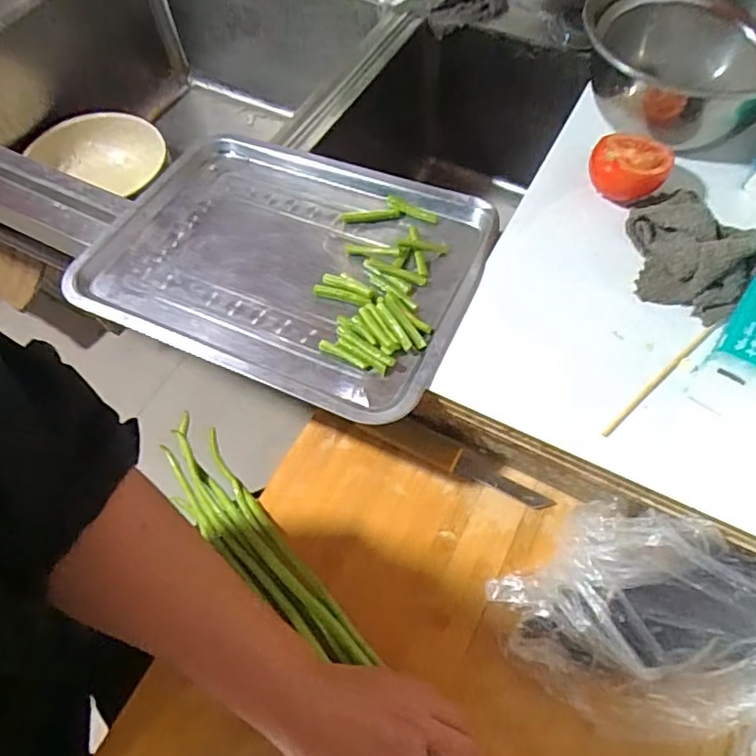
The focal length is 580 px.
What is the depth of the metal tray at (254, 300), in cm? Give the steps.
Edges: (86, 247), (427, 390)
Physical size ≈ 34.4 cm
Apparent size = √((427 − 86)² + (390 − 247)²) = 370 px
Distance = focal length × physical size / apparent size = 580 × 34.4 / 370 = 53.9 cm
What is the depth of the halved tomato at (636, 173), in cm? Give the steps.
Edges: (588, 164), (674, 164)
Physical size ≈ 7.7 cm
Apparent size = 674 − 588 = 86 px
Distance = focal length × physical size / apparent size = 580 × 7.7 / 86 = 51.9 cm
